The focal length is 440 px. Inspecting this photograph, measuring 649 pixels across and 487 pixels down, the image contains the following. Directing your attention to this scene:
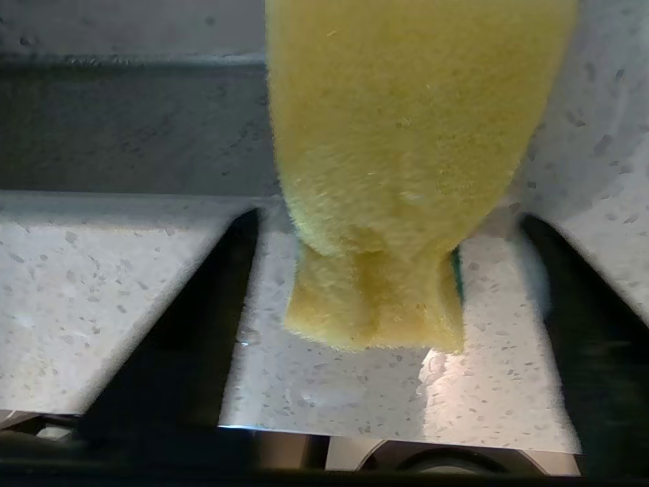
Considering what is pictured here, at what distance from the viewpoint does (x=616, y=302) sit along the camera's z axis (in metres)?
0.08

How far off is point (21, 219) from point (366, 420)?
0.495ft

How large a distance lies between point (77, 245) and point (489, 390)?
0.527 ft

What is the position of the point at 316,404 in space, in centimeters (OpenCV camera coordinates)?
(-0.3, 6.7, 18.0)

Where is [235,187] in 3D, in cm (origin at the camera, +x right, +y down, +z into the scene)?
(-3.0, -1.9, 15.3)

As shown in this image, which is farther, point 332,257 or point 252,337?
point 252,337

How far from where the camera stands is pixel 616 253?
123 millimetres

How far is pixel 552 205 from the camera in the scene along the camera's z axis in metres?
0.12

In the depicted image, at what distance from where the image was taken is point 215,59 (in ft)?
1.09

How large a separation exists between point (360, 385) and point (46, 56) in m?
0.36

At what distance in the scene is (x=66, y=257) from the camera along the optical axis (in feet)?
0.53

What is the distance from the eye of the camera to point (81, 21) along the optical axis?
33.1 cm

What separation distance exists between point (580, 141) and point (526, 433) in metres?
0.12

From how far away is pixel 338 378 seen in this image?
0.17m

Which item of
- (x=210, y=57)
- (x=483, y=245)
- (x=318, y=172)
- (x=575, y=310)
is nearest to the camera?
(x=575, y=310)

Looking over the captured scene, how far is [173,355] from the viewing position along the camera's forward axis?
0.08 metres

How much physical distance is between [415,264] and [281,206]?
0.174ft

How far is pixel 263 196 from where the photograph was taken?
150 millimetres

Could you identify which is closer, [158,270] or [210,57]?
[158,270]

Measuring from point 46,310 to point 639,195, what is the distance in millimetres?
210

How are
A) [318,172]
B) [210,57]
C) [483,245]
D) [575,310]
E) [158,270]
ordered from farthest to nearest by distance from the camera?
[210,57], [158,270], [483,245], [318,172], [575,310]

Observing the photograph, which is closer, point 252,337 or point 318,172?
point 318,172

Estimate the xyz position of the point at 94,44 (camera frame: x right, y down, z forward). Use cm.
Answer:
(-17.7, -15.4, 34.6)
